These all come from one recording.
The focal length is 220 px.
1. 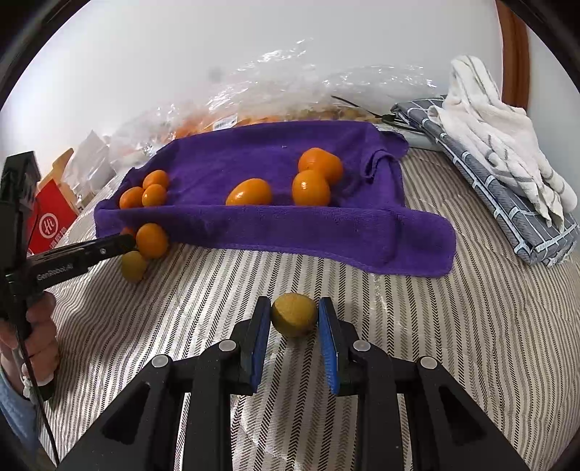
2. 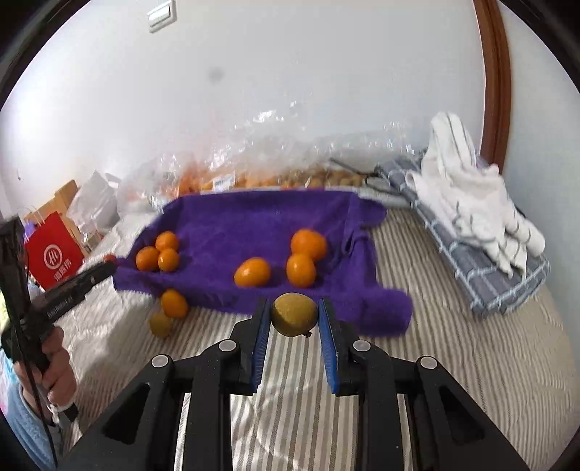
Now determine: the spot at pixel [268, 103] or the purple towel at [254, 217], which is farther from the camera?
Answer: the spot at pixel [268, 103]
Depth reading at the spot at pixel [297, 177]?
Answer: 41.1 centimetres
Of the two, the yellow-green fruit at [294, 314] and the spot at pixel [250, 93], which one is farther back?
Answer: the spot at pixel [250, 93]
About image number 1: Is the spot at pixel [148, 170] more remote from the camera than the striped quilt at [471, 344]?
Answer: yes
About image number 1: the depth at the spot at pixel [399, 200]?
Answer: 15.1 centimetres
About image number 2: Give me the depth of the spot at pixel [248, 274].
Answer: 23.6 centimetres
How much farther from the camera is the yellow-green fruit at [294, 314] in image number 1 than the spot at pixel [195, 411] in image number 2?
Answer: 6.5 centimetres
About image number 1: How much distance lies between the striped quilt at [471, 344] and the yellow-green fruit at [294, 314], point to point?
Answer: 11.6 centimetres
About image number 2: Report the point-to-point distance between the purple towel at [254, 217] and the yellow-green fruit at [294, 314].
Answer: 27.2 centimetres
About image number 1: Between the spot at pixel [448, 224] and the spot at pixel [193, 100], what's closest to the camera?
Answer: the spot at pixel [448, 224]
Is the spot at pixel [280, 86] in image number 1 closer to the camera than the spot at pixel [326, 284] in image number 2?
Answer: no
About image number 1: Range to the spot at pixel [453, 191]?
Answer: 20.3 centimetres
